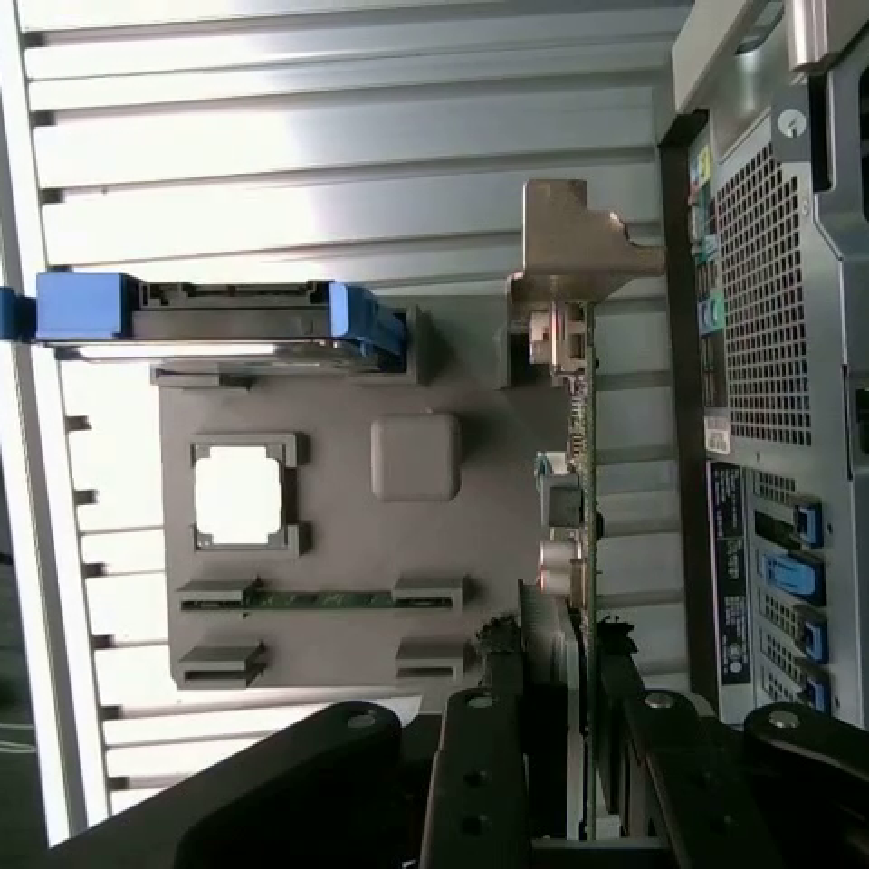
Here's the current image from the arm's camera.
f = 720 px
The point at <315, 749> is 284 millimetres above the table.
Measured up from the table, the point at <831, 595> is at 138 millimetres.
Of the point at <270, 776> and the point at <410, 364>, the point at <270, 776> is higher.
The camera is 375 millimetres above the table.
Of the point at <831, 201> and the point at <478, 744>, the point at <831, 201> is lower.
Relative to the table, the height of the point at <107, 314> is 158 millimetres.
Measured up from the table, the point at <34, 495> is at 0 millimetres.
